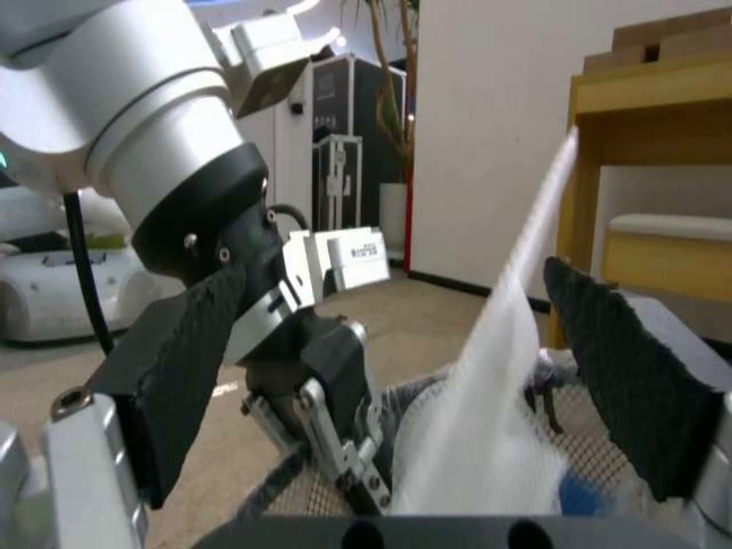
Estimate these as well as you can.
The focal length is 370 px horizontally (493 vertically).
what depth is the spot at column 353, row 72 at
It's about 295 cm away.
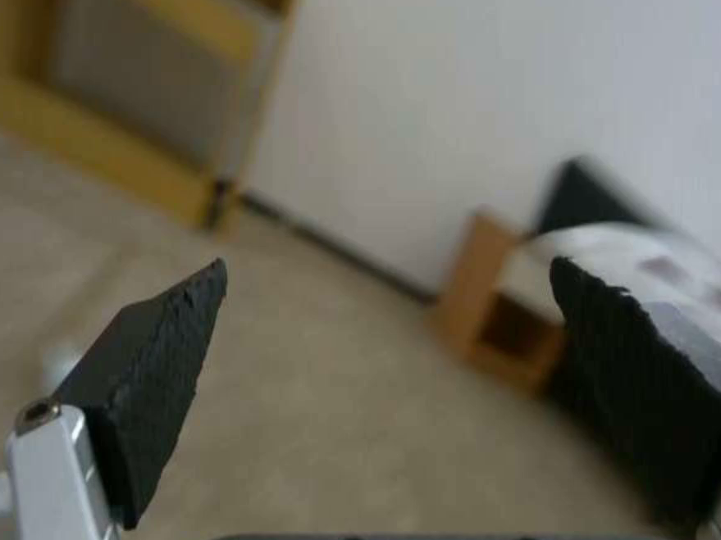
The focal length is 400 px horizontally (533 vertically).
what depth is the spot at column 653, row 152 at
It's about 198 cm away.
